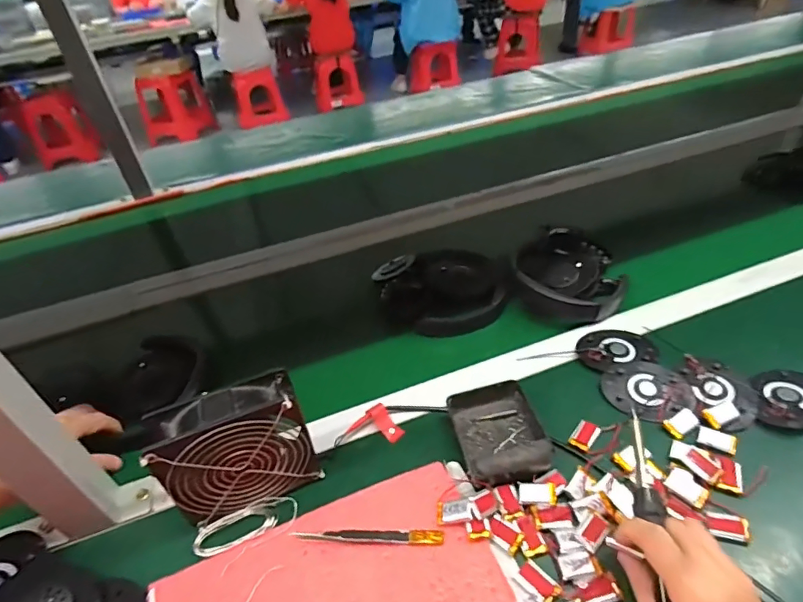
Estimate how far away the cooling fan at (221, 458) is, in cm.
41.8
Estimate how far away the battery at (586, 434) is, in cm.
46.7
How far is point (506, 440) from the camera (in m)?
0.450
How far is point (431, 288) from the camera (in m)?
0.630
